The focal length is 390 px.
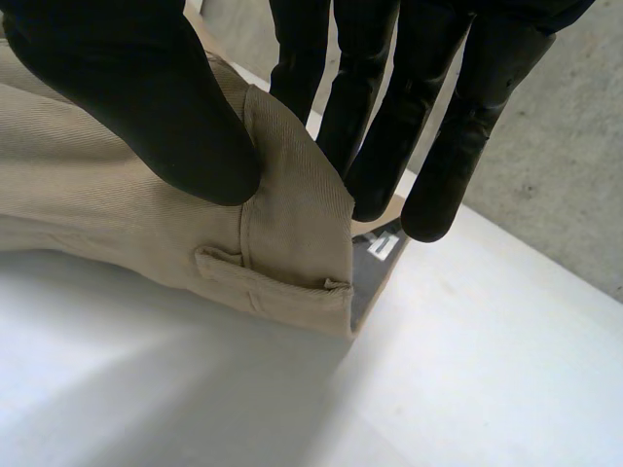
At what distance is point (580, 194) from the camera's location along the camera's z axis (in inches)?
22.68

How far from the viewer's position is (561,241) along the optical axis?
0.602 metres

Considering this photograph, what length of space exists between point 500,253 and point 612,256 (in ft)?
0.635

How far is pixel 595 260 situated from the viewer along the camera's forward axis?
584 millimetres

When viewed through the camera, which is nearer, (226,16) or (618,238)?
(618,238)

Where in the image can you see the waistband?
(293, 223)

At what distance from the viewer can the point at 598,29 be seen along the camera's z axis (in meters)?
0.527

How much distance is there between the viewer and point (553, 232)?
1.988 ft

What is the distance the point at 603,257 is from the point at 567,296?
13.5cm

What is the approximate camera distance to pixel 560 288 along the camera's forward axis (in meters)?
0.523

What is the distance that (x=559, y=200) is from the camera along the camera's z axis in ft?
1.943

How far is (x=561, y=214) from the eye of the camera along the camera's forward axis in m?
0.594

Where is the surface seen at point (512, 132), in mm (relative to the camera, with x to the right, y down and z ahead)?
(325, -155, 606)

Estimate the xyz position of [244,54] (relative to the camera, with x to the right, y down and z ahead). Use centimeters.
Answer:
(-13.9, -38.7, 84.2)

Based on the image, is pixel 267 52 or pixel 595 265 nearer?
pixel 595 265

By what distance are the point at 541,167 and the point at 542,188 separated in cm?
3.2

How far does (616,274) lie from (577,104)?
26.2 centimetres
